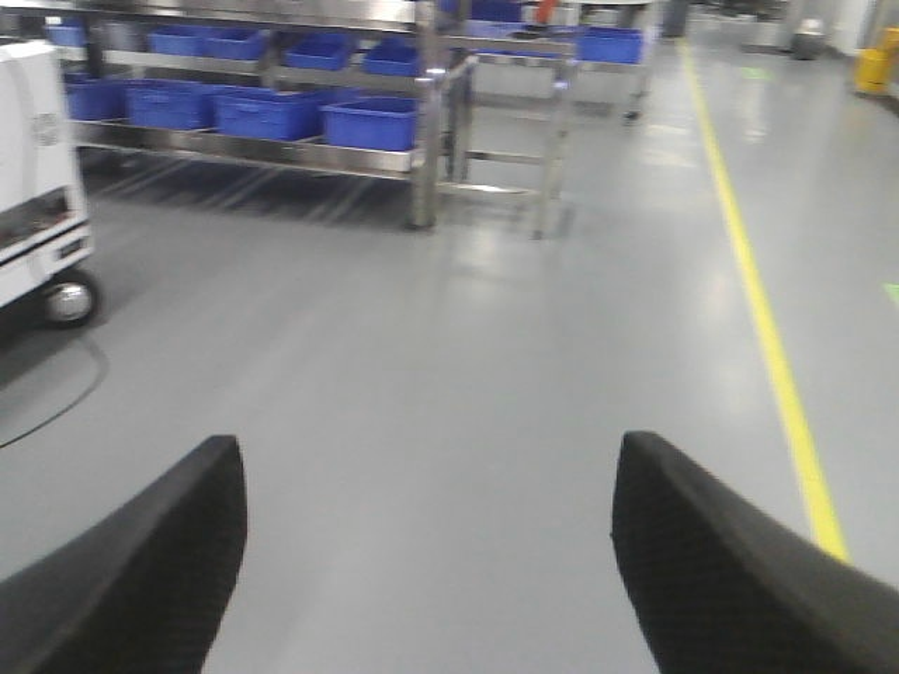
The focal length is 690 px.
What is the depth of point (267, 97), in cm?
279.0
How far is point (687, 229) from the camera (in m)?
2.984
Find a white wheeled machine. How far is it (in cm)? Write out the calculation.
Pixel: (35, 181)
Endpoints: (50, 45), (50, 325)
Size in pixels = 325 - 45 = 280 px
True size ≈ 78.3 cm
Depth = focal length · true size / size in pixels = 690 · 78.3 / 280 = 193.0 cm
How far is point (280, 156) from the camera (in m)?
2.784
